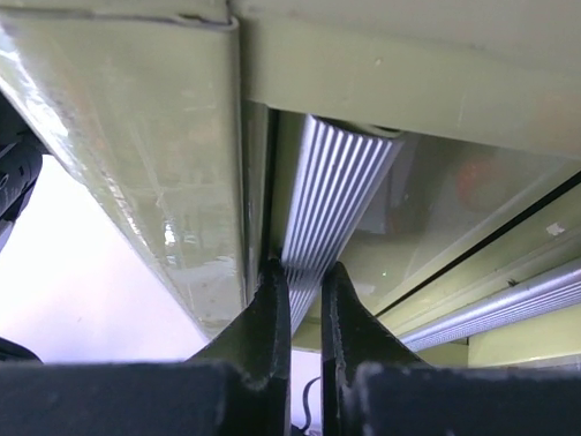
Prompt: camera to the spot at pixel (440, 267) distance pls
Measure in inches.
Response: approx. 6.6 inches

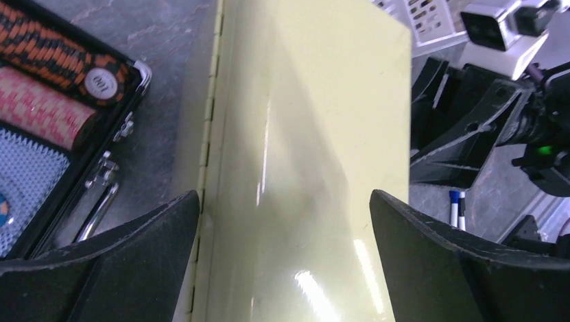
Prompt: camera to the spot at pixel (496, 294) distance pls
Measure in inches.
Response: approx. 2.4 inches

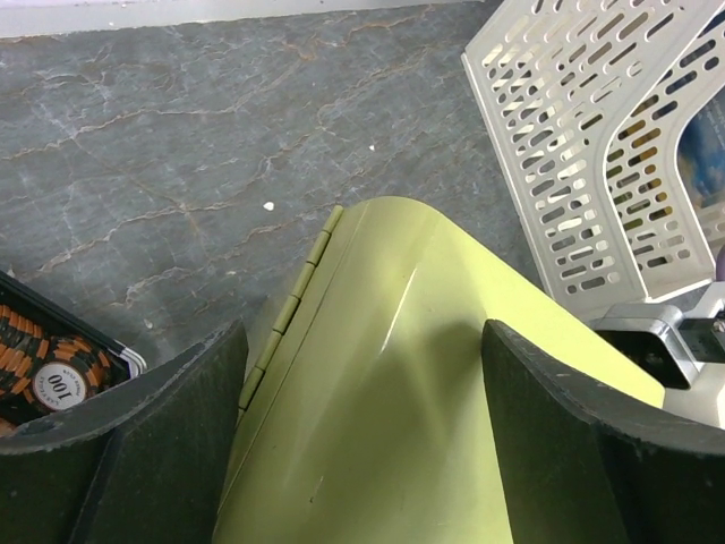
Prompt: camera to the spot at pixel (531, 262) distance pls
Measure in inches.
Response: approx. 16.3 inches

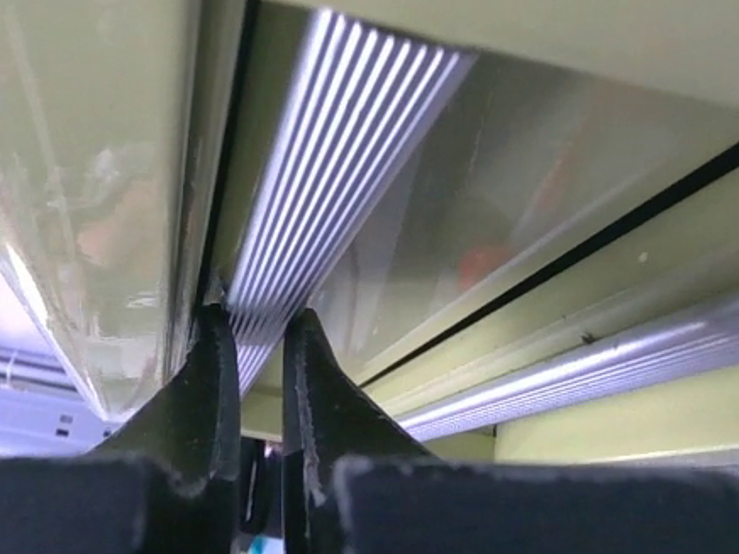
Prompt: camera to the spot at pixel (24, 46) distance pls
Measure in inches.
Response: approx. 2.3 inches

